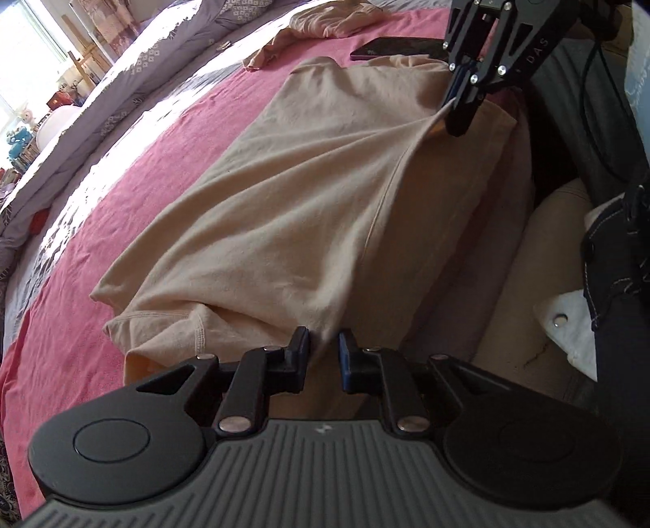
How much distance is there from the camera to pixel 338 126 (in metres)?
0.244

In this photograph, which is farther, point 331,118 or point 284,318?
point 331,118

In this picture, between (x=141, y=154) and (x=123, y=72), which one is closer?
(x=141, y=154)

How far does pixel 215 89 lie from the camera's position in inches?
22.20

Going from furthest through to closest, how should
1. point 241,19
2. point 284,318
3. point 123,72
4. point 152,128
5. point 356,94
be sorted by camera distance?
point 241,19 > point 123,72 > point 152,128 > point 356,94 > point 284,318

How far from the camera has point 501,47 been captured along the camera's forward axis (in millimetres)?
126

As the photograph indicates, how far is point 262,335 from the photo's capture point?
0.163 meters

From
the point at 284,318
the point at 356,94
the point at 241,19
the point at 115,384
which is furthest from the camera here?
the point at 241,19

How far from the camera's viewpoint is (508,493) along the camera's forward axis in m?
0.034

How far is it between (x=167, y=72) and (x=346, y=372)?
4.069ft

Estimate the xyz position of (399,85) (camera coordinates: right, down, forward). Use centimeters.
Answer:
(6.7, -16.4, 23.8)

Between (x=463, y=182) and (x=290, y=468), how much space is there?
0.233 m

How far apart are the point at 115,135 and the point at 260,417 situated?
106.6 cm

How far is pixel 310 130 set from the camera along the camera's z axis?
255 mm

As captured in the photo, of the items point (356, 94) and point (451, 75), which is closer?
point (451, 75)

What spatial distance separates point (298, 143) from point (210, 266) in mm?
132

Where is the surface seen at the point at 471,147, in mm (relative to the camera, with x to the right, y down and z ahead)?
(125, -101, 227)

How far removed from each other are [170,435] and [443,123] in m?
0.243

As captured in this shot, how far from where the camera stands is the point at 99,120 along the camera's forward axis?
0.766 m

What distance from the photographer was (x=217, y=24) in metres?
0.880

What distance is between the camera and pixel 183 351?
0.148 m

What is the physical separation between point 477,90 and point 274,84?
371 mm

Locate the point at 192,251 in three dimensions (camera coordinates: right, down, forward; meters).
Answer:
(-0.101, -0.010, 0.214)
